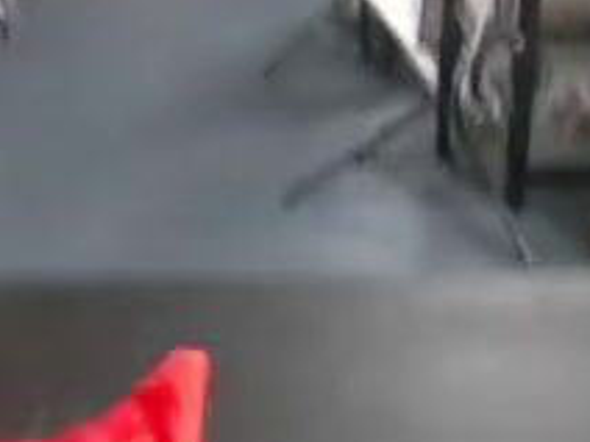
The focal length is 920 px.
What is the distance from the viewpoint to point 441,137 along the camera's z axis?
2147 mm

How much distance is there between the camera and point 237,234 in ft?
7.196

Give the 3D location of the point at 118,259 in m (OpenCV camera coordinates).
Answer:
(-0.415, 0.090, 2.130)

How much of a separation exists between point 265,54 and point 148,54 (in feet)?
1.549

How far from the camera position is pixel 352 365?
32.3cm

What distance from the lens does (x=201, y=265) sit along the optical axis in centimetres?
208.0

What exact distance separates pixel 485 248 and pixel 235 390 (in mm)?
1778

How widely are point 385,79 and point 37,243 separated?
4.372ft

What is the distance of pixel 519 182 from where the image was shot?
2115 millimetres

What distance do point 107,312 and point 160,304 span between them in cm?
2.2

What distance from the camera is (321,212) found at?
225.9 centimetres

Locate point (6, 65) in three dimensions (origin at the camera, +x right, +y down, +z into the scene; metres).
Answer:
(-1.150, -0.625, 3.635)

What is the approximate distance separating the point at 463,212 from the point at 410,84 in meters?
0.911

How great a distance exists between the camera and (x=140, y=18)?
159.22 inches

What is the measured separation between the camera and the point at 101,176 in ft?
8.453

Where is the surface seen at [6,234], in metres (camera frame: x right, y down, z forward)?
(-0.741, 0.031, 2.304)

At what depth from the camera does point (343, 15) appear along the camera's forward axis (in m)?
3.639
